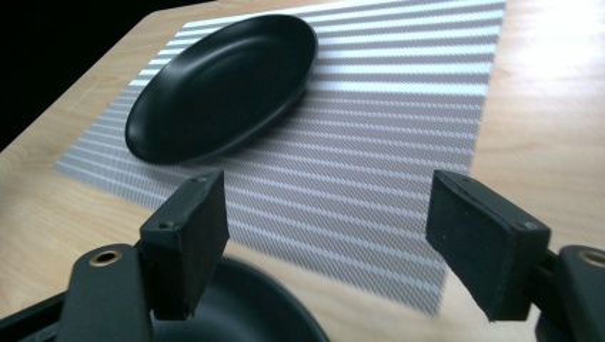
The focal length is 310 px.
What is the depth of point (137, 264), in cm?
6.2
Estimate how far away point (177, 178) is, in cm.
28.8
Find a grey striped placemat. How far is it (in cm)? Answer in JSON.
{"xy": [385, 143], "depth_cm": 22.2}
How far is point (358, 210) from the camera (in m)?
0.20
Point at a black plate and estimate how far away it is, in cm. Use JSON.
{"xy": [221, 84], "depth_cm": 33.8}
